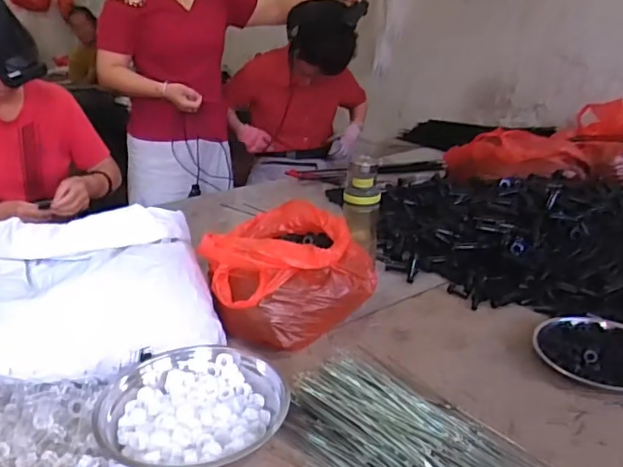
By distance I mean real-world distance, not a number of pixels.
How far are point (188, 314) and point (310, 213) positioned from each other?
13.90 inches

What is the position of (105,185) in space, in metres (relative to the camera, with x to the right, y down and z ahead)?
(-0.574, -0.131, 1.511)

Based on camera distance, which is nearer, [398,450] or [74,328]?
[398,450]

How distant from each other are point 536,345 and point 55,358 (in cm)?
68.2

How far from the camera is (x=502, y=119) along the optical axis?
2097mm

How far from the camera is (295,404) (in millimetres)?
688

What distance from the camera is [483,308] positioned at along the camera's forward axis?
974mm

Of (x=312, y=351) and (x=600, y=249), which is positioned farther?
(x=600, y=249)

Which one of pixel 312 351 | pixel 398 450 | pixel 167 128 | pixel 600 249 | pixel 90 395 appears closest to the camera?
pixel 398 450

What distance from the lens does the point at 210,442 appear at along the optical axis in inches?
22.99

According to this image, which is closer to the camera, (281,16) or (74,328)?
(74,328)

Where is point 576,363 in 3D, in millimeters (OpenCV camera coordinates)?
(375, 185, 782)

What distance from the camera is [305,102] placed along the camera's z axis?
2.00 meters

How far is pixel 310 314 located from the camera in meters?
0.84

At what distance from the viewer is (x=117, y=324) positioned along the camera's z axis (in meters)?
0.70

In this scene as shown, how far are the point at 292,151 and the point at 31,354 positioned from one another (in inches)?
59.07

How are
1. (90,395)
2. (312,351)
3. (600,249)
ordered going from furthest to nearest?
(600,249) > (312,351) > (90,395)

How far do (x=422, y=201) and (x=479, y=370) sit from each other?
0.66 m

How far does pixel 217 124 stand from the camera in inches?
74.11

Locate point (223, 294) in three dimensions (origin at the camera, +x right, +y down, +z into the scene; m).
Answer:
(-0.135, 0.093, 0.825)

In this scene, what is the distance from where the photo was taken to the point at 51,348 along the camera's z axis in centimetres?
68.6

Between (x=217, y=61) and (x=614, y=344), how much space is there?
4.805 ft

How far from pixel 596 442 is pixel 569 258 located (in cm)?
52.9
